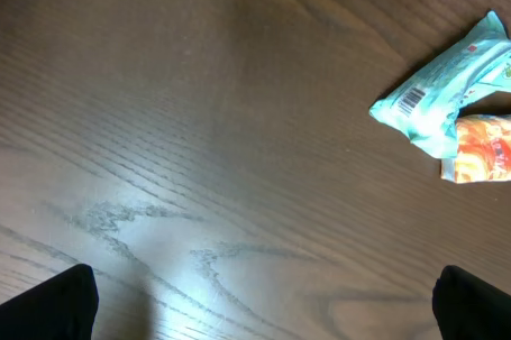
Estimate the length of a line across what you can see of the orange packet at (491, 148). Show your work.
Real size: about 5.3 cm
Edge pixels: (490, 116), (493, 181)
Size in the image = sqrt((493 - 490)^2 + (181 - 116)^2) = 65 px
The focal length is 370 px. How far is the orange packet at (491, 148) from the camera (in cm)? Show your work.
Distance from the camera = focal length * real size / size in the image = 370 * 5.3 / 65 = 30.2 cm
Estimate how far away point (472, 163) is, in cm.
28.9
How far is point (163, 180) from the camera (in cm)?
29.2
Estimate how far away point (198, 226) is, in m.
0.302
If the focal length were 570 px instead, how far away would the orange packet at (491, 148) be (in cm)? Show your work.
Distance from the camera = focal length * real size / size in the image = 570 * 5.3 / 65 = 46.5 cm
